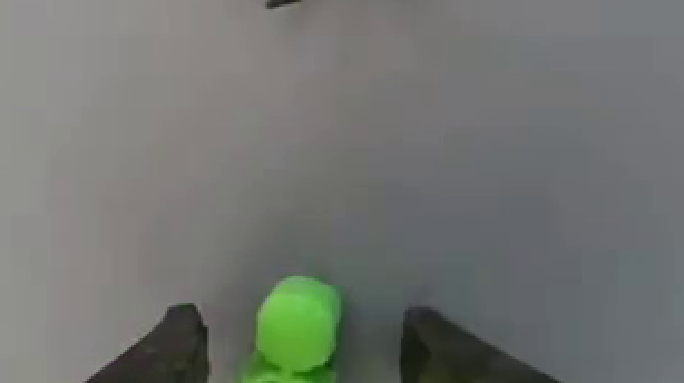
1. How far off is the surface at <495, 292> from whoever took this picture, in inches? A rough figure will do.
4 inches.
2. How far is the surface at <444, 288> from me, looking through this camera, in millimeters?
98 millimeters.
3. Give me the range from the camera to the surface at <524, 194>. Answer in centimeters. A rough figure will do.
9 centimeters.
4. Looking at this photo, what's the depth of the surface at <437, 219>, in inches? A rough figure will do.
4 inches.
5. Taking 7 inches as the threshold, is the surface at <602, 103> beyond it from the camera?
No.
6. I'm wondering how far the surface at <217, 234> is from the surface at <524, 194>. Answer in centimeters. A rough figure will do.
4 centimeters.
